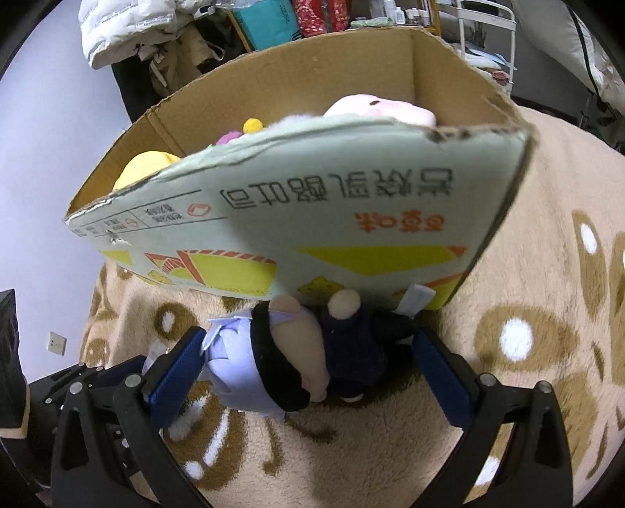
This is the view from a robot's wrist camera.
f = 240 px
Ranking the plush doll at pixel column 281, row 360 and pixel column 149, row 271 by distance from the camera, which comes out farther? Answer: pixel column 149, row 271
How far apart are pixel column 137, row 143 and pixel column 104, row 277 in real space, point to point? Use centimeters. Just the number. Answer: 23.3
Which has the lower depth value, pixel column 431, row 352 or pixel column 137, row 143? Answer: pixel column 431, row 352
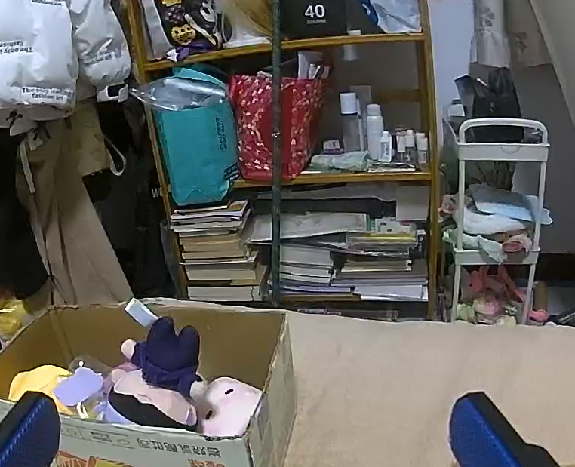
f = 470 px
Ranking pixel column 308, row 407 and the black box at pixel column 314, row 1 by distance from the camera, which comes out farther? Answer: black box at pixel column 314, row 1
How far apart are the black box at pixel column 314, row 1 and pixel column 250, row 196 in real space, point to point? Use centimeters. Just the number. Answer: 50.9
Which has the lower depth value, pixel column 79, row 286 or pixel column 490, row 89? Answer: pixel column 490, row 89
